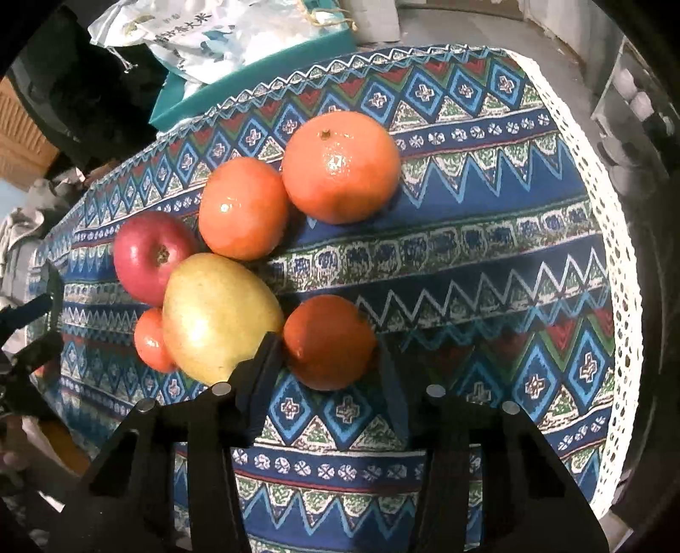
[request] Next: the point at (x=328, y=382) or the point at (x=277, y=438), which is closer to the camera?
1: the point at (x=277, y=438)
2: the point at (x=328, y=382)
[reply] 2
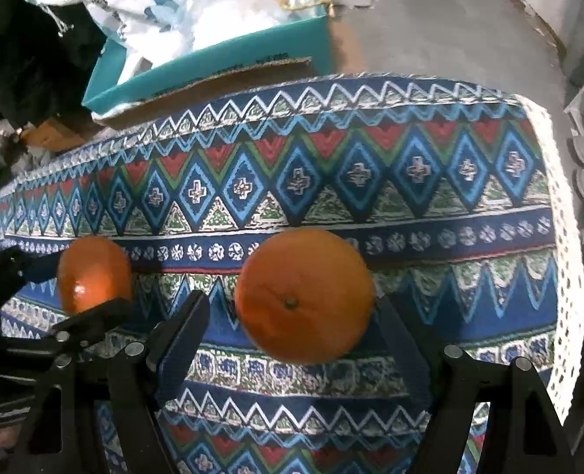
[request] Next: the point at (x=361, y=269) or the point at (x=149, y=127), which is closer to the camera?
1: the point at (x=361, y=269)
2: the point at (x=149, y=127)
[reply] 1
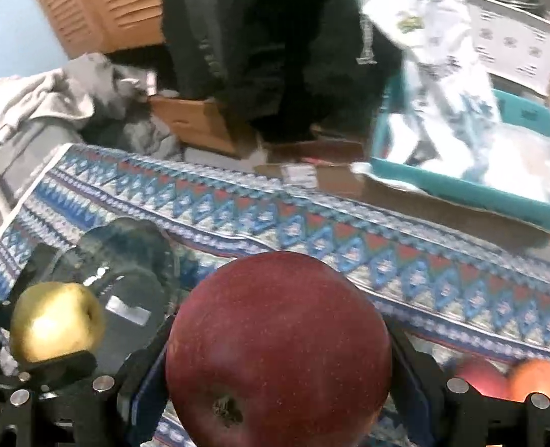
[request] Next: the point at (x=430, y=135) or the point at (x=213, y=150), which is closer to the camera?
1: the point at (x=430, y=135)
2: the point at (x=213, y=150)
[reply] 1
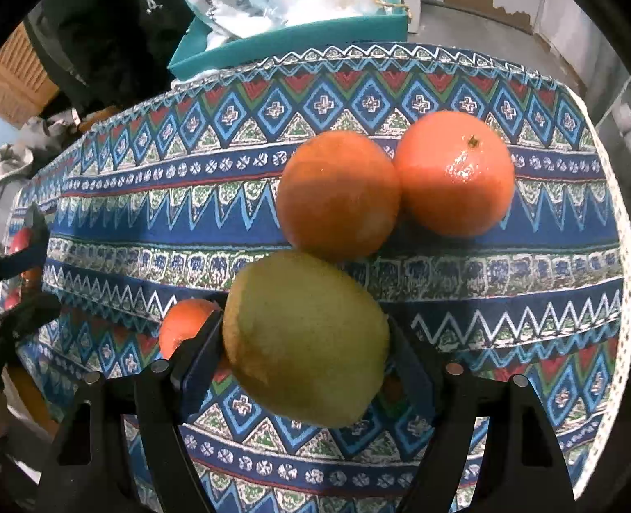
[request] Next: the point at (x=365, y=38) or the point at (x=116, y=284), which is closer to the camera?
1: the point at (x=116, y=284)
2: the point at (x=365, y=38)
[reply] 1
